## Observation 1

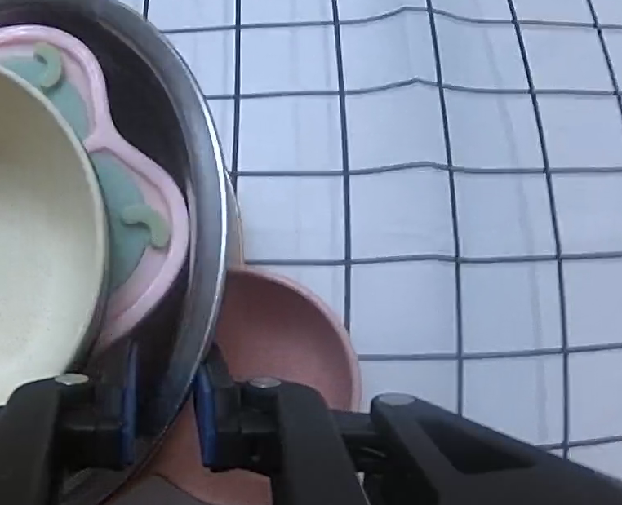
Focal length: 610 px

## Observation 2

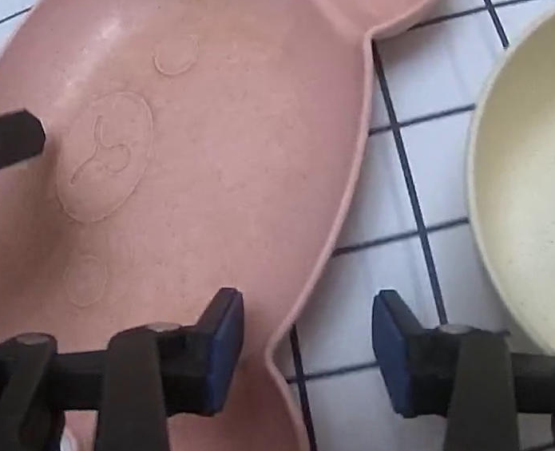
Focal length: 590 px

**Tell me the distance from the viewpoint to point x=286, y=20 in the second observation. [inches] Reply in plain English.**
Estimated at 8.3 inches.

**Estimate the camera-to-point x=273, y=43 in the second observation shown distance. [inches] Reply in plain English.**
8.4 inches.

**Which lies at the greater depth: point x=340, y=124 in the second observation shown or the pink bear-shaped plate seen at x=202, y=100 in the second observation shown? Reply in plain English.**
The pink bear-shaped plate seen at x=202, y=100 in the second observation shown sits farther back.

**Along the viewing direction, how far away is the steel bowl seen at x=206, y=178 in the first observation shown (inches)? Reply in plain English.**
5.6 inches or so.

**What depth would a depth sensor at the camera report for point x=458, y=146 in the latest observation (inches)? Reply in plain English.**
It's 7.6 inches away.

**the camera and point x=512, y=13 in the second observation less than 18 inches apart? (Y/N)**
Y

